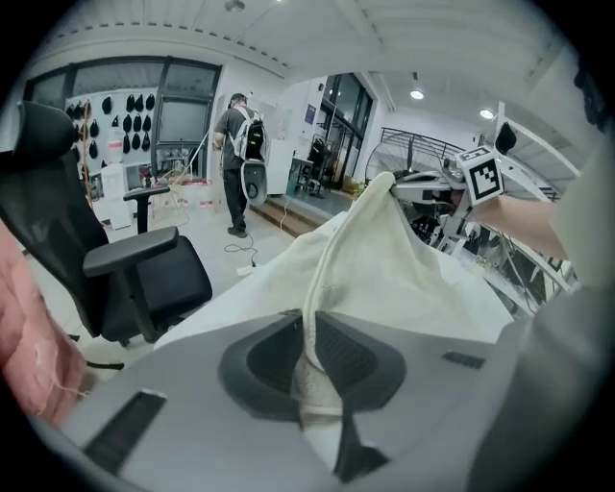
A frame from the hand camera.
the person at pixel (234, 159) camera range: 1.24 m
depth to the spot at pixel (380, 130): 5.28 m
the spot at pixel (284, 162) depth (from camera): 2.58 m
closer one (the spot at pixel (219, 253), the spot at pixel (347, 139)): The spot at pixel (219, 253)
